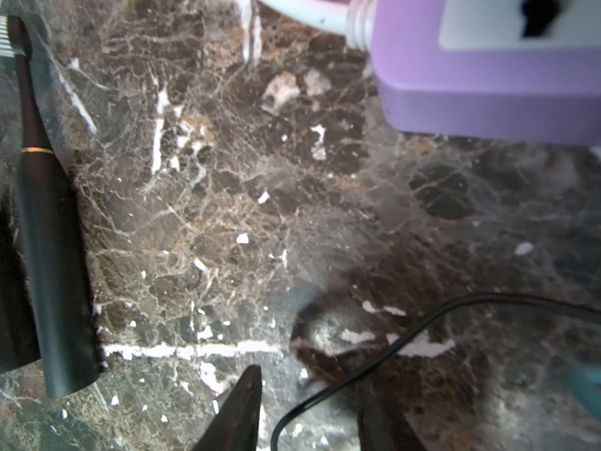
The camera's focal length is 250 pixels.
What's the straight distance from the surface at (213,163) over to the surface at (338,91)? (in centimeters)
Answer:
My estimate is 6.3 cm.
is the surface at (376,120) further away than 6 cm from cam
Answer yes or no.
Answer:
Yes
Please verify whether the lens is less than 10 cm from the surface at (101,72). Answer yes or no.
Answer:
No
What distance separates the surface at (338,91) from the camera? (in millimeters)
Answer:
Close to 93 mm.
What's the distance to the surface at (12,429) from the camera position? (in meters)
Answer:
Close to 0.231 m.
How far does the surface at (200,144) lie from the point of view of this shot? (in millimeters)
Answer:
Depth: 121 mm.
